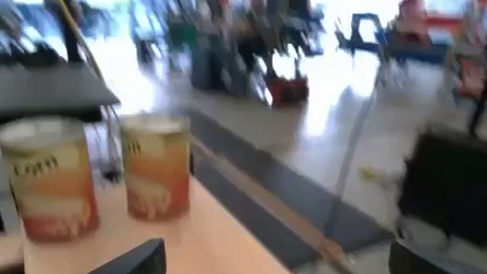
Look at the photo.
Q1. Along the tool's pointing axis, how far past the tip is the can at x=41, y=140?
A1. 7.3 inches

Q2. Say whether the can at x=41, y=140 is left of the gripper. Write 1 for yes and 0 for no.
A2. 1

